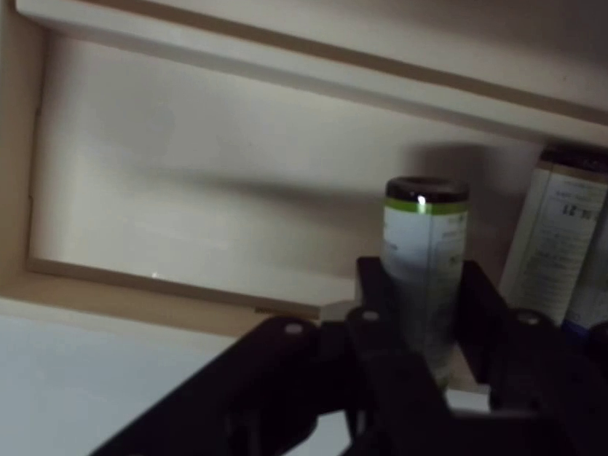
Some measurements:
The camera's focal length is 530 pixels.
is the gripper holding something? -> yes, it is
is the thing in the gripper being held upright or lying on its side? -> upright
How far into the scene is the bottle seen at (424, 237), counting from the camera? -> Maybe 5.9 inches.
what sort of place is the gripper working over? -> a pale wooden tray or shelf with raised edges
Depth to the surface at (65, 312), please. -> Estimated at 7.1 inches.
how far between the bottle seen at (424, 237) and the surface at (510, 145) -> About 2.5 inches apart.
